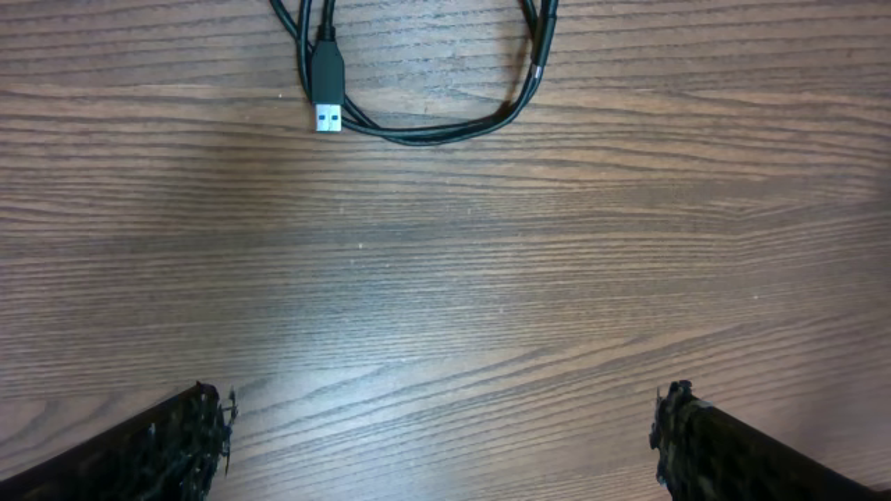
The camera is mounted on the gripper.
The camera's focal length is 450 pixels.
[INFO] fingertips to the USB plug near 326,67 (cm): 17.6
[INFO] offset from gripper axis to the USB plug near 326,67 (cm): left by 5.6, up by 5.7
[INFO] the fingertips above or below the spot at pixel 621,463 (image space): above
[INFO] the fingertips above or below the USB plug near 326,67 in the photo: below
